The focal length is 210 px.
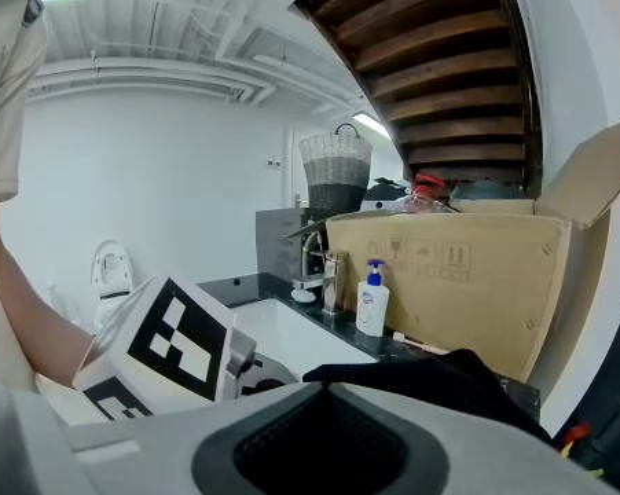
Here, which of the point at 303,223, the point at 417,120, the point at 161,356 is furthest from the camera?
the point at 417,120

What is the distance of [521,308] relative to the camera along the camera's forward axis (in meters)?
0.22

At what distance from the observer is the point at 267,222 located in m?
1.18

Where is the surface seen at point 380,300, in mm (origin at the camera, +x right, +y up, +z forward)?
(143, -107, 400)

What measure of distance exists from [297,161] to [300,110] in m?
0.75

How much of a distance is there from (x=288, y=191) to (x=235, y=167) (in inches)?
29.46

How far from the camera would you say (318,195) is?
116.1cm

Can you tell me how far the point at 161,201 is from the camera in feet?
6.46

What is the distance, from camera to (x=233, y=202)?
7.956 ft

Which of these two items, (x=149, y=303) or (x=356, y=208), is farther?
(x=356, y=208)

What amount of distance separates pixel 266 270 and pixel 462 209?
1056mm

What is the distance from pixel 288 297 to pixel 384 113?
196.4 centimetres

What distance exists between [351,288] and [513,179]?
2161mm

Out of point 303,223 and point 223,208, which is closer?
point 303,223

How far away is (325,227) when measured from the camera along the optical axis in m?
0.68

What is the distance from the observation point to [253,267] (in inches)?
104.69

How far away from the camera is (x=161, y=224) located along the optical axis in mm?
1996

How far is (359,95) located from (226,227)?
2.29 m

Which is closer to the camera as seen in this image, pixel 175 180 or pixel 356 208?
pixel 356 208

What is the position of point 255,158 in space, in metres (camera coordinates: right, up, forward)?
(-0.679, 1.095, 2.507)

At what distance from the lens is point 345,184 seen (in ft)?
3.63

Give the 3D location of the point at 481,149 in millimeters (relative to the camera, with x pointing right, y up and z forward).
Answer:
(1525, 965, 1488)

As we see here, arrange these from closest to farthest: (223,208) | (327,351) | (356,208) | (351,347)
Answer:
(351,347) → (327,351) → (356,208) → (223,208)
